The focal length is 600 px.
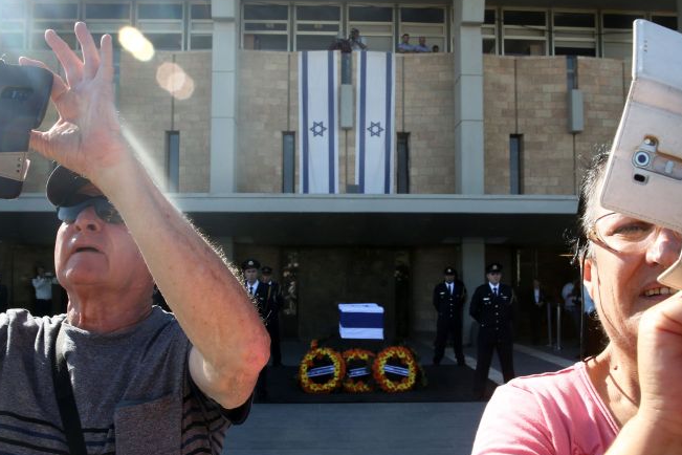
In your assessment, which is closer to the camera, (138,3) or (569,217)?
(569,217)

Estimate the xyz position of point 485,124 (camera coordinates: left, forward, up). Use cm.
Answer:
(-389, 1618, 276)

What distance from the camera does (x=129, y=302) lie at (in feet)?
5.86

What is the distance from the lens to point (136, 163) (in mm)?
1310

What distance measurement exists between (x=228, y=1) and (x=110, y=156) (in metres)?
15.0

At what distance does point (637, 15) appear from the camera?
60.4 feet

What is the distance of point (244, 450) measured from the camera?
5713 millimetres

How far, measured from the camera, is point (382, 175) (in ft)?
50.3

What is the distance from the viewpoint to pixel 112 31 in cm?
1810

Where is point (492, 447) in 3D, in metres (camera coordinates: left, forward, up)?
(-0.33, 1.27, -0.47)

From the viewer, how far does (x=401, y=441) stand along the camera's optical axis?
19.5 ft

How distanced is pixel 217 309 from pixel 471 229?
13800mm

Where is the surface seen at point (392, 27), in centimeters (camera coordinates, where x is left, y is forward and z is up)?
(-154, 1808, 591)

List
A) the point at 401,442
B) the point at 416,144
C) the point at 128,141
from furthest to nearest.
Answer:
1. the point at 416,144
2. the point at 401,442
3. the point at 128,141

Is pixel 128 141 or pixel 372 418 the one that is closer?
pixel 128 141

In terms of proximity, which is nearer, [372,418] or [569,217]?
[372,418]

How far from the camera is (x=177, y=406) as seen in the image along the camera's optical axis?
158cm

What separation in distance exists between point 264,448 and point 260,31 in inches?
580

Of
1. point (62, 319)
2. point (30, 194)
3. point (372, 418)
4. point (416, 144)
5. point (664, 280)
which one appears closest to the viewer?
point (664, 280)

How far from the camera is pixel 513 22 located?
1828cm

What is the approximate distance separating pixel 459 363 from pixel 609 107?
30.7 feet

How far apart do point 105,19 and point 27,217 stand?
23.9 ft

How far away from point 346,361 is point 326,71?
30.3ft
